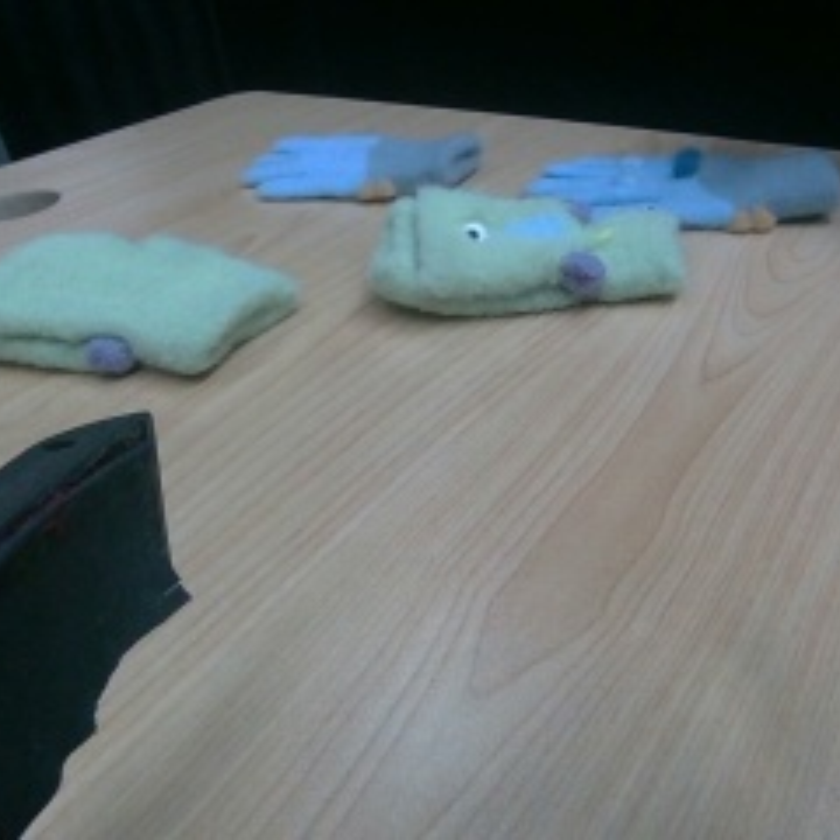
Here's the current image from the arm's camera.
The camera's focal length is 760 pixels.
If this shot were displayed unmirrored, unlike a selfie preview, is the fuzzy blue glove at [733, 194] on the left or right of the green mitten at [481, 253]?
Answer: right
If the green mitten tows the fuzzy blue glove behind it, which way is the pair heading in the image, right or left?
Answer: left
